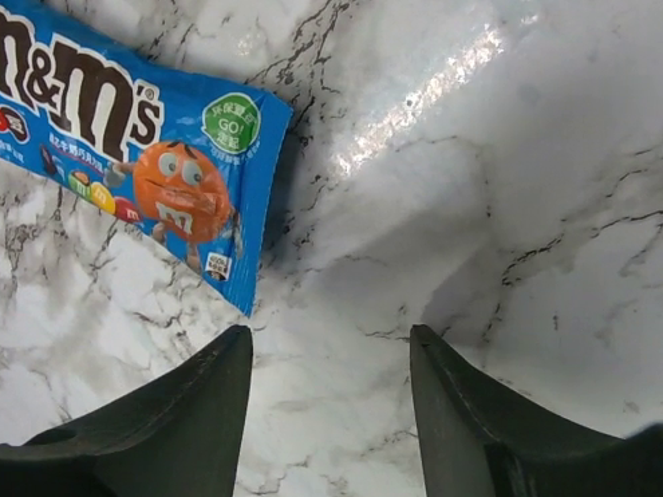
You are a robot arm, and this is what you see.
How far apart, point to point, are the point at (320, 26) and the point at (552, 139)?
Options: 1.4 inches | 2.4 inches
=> 2.4 inches
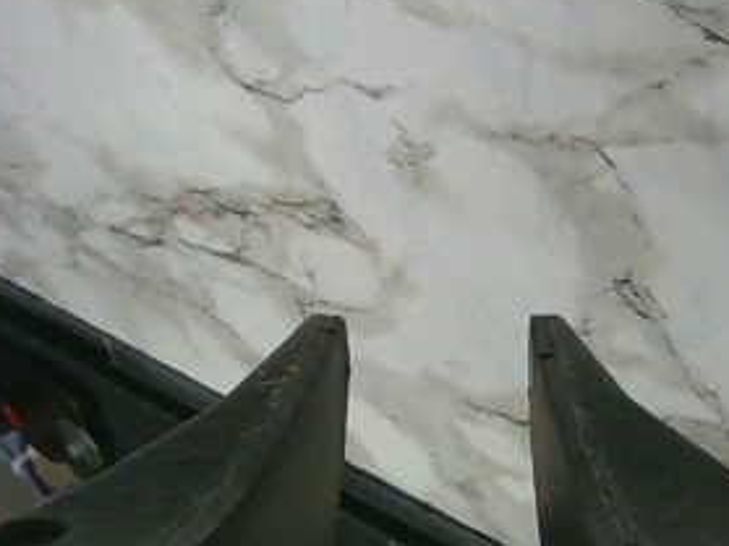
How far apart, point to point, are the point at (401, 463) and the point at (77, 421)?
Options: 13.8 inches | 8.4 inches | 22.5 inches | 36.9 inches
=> 8.4 inches
